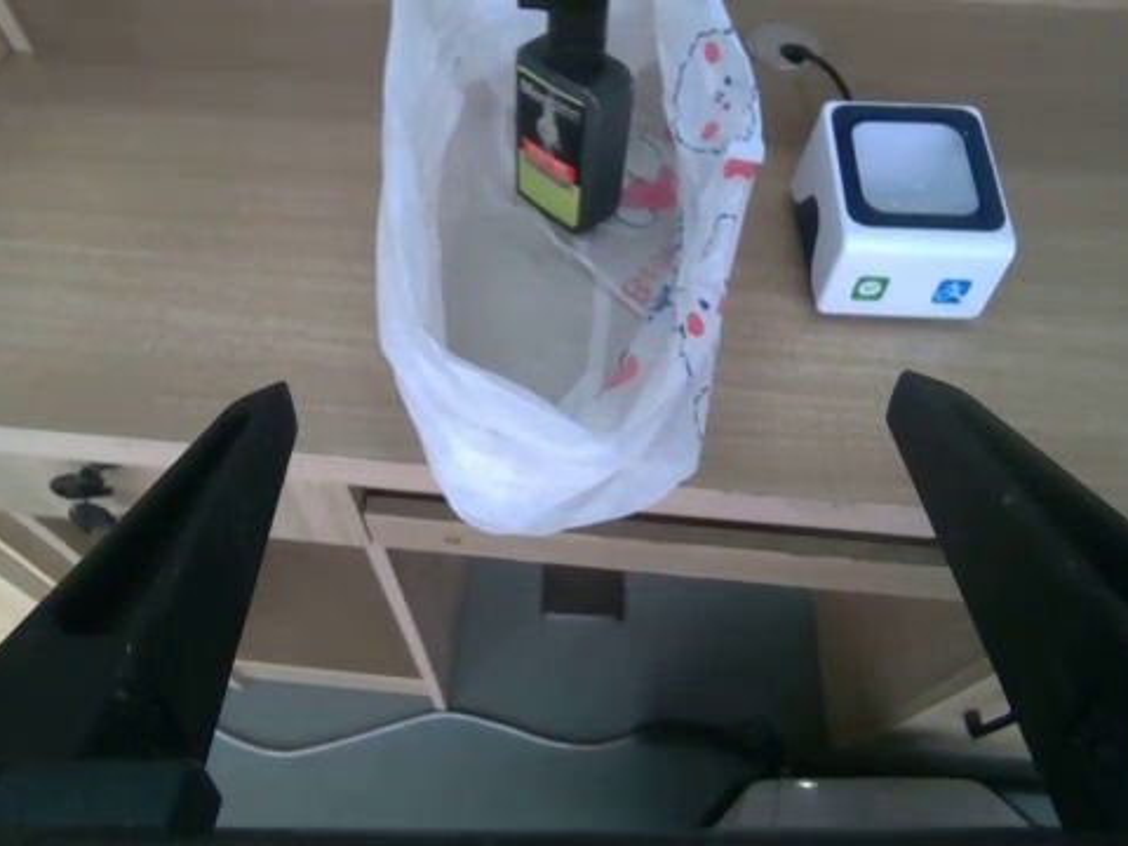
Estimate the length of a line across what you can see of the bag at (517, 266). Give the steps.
Actual span ≈ 15.9 cm
Endpoints: (379, 266), (729, 266)
Apparent span = 729 − 379 = 350 px
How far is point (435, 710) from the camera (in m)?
1.009
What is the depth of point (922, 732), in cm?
81.5
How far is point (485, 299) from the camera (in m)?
0.446
